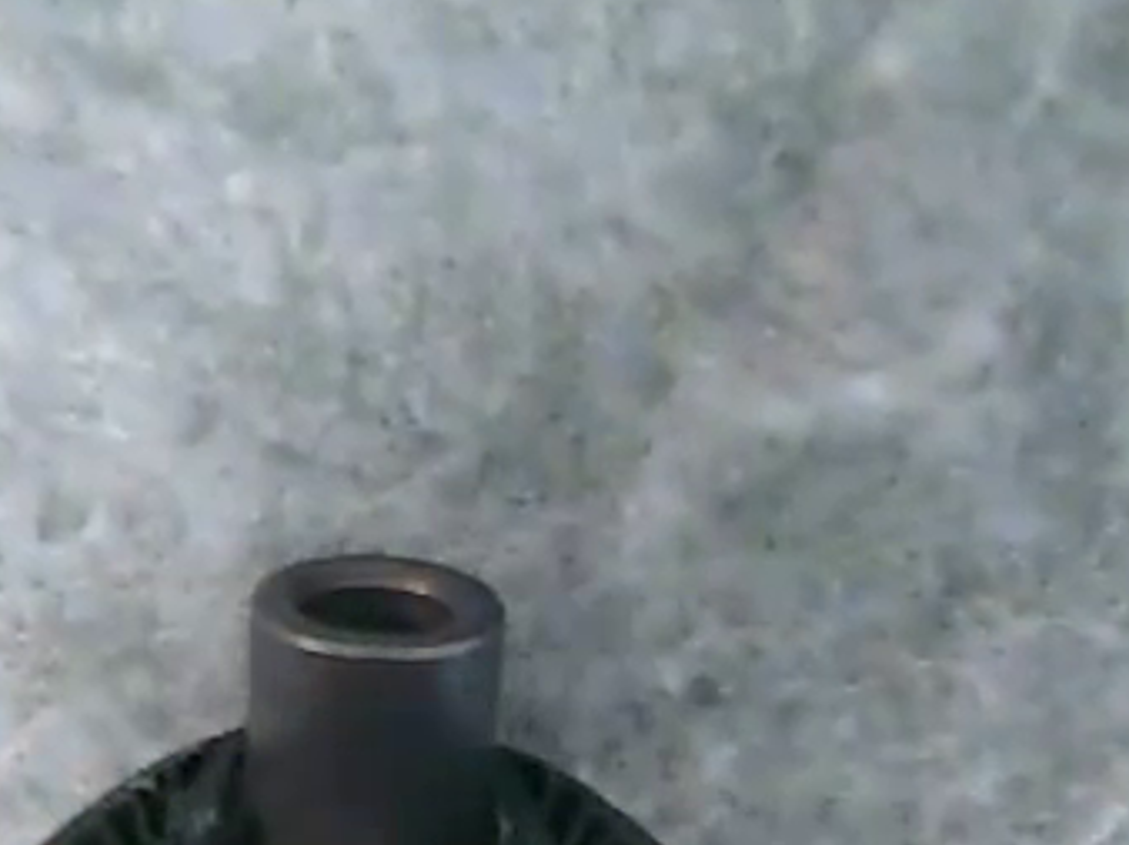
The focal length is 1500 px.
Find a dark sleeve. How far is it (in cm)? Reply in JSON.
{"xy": [369, 713], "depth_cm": 10.6}
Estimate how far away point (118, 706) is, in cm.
13.0
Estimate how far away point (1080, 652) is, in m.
0.129
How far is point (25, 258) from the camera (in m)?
0.120
